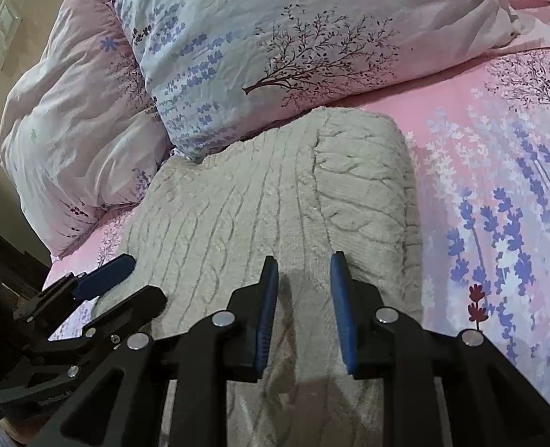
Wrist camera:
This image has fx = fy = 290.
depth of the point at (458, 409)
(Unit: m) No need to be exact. Roughly 0.05 m.
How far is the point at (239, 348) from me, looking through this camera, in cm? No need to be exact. About 8 cm from the camera.
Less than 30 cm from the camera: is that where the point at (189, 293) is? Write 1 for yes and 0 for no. 1
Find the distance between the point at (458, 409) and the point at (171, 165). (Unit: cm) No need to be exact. approx 31 cm
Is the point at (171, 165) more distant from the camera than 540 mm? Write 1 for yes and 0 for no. 0
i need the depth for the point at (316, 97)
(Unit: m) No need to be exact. The depth is 0.23 m.
